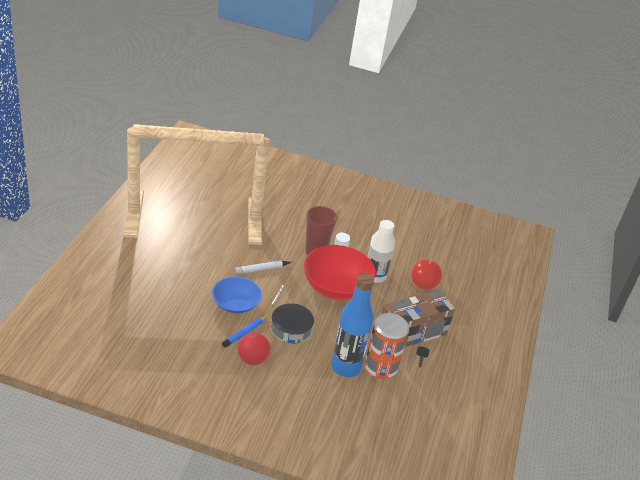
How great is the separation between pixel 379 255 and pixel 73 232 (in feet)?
5.54

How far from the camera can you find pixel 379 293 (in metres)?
1.89

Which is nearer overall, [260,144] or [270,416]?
[270,416]

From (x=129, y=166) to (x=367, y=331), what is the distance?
0.64m

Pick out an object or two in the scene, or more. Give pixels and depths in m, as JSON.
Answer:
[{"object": "box", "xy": [423, 316], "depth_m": 1.735}, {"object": "bottle", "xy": [382, 249], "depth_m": 1.851}]

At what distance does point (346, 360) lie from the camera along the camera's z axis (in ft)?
5.45

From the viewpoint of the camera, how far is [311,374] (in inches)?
66.30

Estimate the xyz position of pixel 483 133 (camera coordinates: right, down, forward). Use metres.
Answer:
(0.763, -0.497, 4.113)

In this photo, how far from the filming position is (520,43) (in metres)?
4.90

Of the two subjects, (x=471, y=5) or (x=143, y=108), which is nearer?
(x=143, y=108)

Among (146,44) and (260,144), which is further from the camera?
(146,44)

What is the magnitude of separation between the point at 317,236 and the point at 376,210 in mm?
264

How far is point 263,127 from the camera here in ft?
12.82

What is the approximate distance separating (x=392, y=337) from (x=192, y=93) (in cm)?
267.0

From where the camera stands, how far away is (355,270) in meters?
1.90

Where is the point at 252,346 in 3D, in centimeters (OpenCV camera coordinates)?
(-12.6, 19.9, 164.6)

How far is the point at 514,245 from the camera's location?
2.08 meters

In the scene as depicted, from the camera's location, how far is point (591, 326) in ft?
10.45
